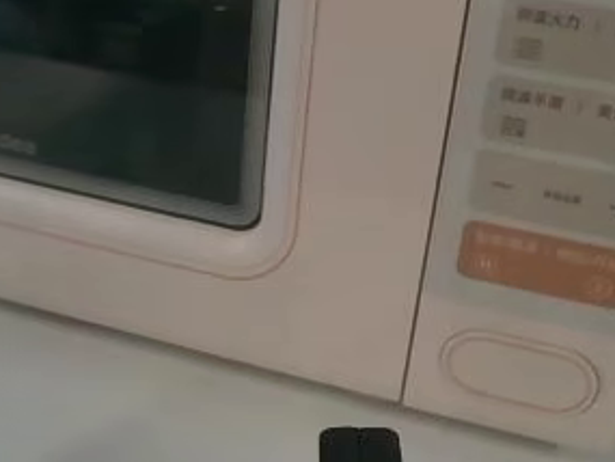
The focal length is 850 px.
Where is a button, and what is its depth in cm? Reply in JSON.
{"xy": [506, 368], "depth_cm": 31.4}
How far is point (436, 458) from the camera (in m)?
0.327
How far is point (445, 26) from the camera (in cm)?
27.5
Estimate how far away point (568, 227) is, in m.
0.288
